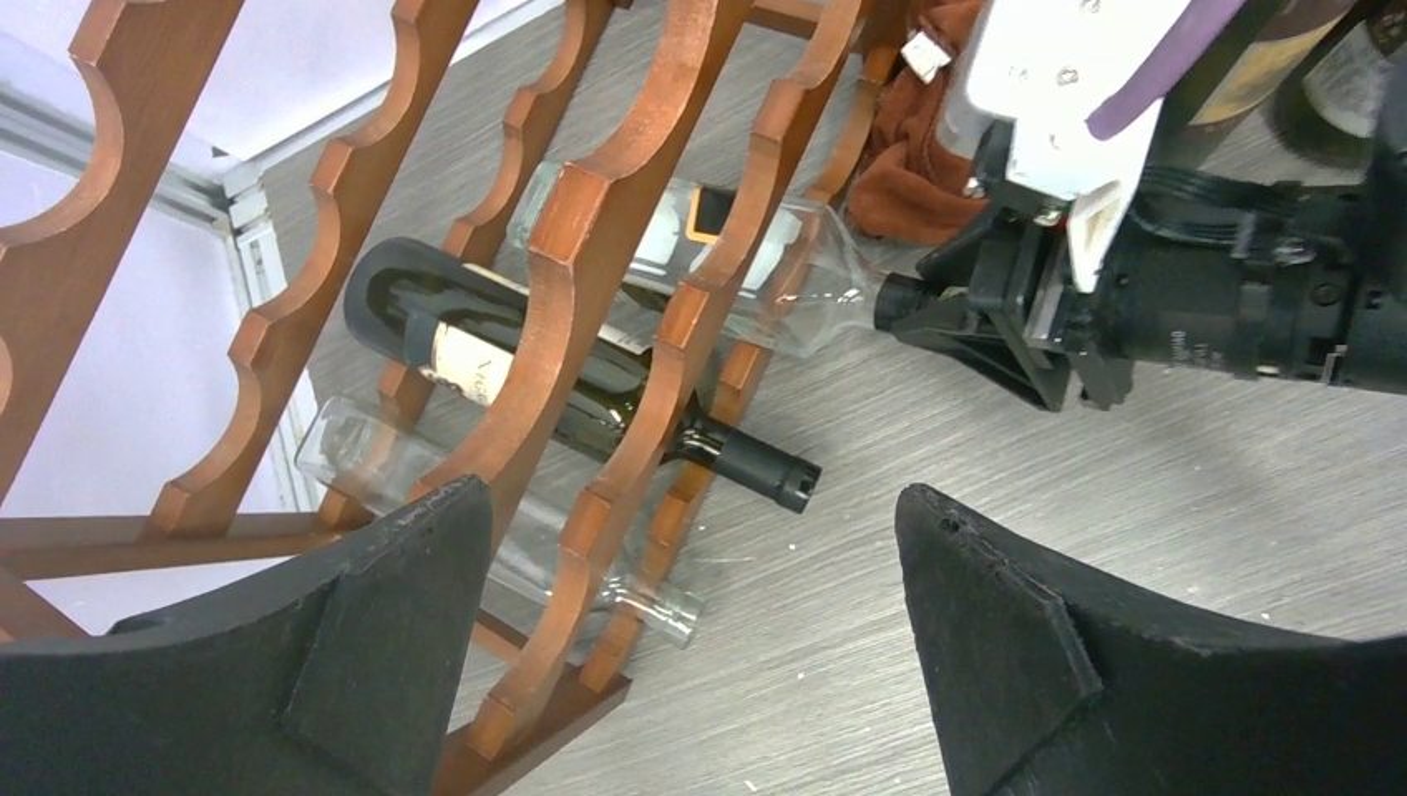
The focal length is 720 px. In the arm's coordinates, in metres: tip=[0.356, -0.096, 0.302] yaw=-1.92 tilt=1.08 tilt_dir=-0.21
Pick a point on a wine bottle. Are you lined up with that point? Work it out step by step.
Wine bottle: pixel (1253, 75)
Spot straight below the gripper: (823, 519)
Error right in the image: about 0.189 m
Error up in the image: about 0.169 m
Image right, in the arm's axes = (cos(yaw), sin(yaw)) = (cos(-1.92), sin(-1.92)) = (-0.342, -0.940)
Image up, in the arm's axes = (-sin(yaw), cos(yaw)) = (0.940, -0.342)
Move = error right * image right + error up * image up = 0.189 * (-0.342, -0.940) + 0.169 * (0.940, -0.342) = (0.094, -0.235) m
Goal = tip + move = (0.356, -0.096) + (0.094, -0.235) = (0.450, -0.331) m
Length of the move = sqrt(0.094^2 + (-0.235)^2) = 0.253 m
Lined up (within 0.02 m)? 0.253 >= 0.02, so no
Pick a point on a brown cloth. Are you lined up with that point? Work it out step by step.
Brown cloth: pixel (906, 206)
Spot straight below the gripper: (823, 519)
Error right in the image: about 0.056 m
Error up in the image: about 0.174 m
Image right, in the arm's axes = (cos(yaw), sin(yaw)) = (cos(-1.92), sin(-1.92)) = (-0.342, -0.940)
Image up, in the arm's axes = (-sin(yaw), cos(yaw)) = (0.940, -0.342)
Move = error right * image right + error up * image up = 0.056 * (-0.342, -0.940) + 0.174 * (0.940, -0.342) = (0.144, -0.112) m
Goal = tip + move = (0.356, -0.096) + (0.144, -0.112) = (0.500, -0.208) m
Length of the move = sqrt(0.144^2 + (-0.112)^2) = 0.182 m
Lined up (within 0.02 m)? 0.182 >= 0.02, so no
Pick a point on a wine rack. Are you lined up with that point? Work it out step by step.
Wine rack: pixel (60, 249)
Spot straight below the gripper: (823, 519)
Error right in the image: about -0.254 m
Error up in the image: about 0.095 m
Image right, in the arm's axes = (cos(yaw), sin(yaw)) = (cos(-1.92), sin(-1.92)) = (-0.342, -0.940)
Image up, in the arm's axes = (-sin(yaw), cos(yaw)) = (0.940, -0.342)
Move = error right * image right + error up * image up = -0.254 * (-0.342, -0.940) + 0.095 * (0.940, -0.342) = (0.176, 0.206) m
Goal = tip + move = (0.356, -0.096) + (0.176, 0.206) = (0.532, 0.110) m
Length of the move = sqrt(0.176^2 + 0.206^2) = 0.271 m
Lined up (within 0.02 m)? 0.271 >= 0.02, so no
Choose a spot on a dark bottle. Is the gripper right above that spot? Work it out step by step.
Dark bottle: pixel (437, 314)
Spot straight below the gripper: (823, 519)
Error right in the image: about -0.205 m
Error up in the image: about 0.115 m
Image right, in the arm's axes = (cos(yaw), sin(yaw)) = (cos(-1.92), sin(-1.92)) = (-0.342, -0.940)
Image up, in the arm's axes = (-sin(yaw), cos(yaw)) = (0.940, -0.342)
Move = error right * image right + error up * image up = -0.205 * (-0.342, -0.940) + 0.115 * (0.940, -0.342) = (0.178, 0.153) m
Goal = tip + move = (0.356, -0.096) + (0.178, 0.153) = (0.534, 0.057) m
Length of the move = sqrt(0.178^2 + 0.153^2) = 0.235 m
Lined up (within 0.02 m)? 0.235 >= 0.02, so no
